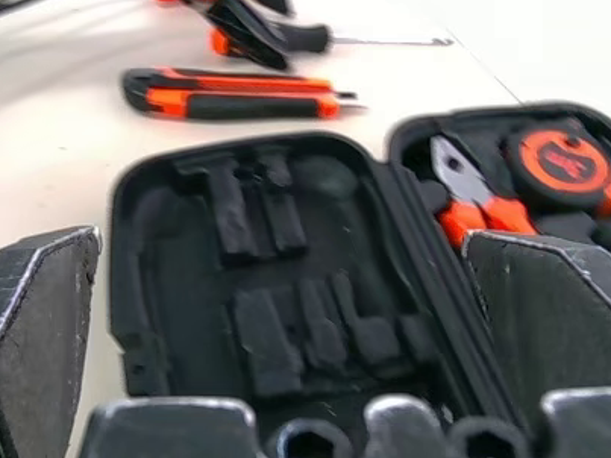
How far away does the spot at pixel <37, 402> sit from the point where this was shot? Answer in a sentence.

Measured from the camera, the spot at pixel <37, 402> is 2.6 inches away.

What's the depth to the spot at pixel <197, 194>? Answer in a sentence.

The estimated depth of the spot at pixel <197, 194> from the camera is 12.7 inches.

Say how far the spot at pixel <455, 64> is from the spot at pixel <197, 194>. Answer in a sentence.

The direct distance between the spot at pixel <455, 64> and the spot at pixel <197, 194> works out to 8.9 inches.

Is the separation between the spot at pixel <455, 64> and the camera under 8 inches? Reply YES or NO.

NO

Of the spot at pixel <469, 322> and the spot at pixel <8, 308>, which sits deeper in the scene? Answer in a sentence.

Looking at the spot at pixel <469, 322> and the spot at pixel <8, 308>, the one further back is the spot at pixel <469, 322>.

What is the distance between the camera and the spot at pixel <507, 59>? Answer in a sentence.

Relative to the camera, the spot at pixel <507, 59> sits at a depth of 17.6 inches.

Can you tell if the spot at pixel <335, 141> is more than 20 inches away from the camera? Reply YES or NO.

NO

Estimate the true distance between the spot at pixel <469, 322> and the spot at pixel <37, 402>. Answer in a sentence.

A straight line from the spot at pixel <469, 322> to the spot at pixel <37, 402> would be 8.9 inches long.

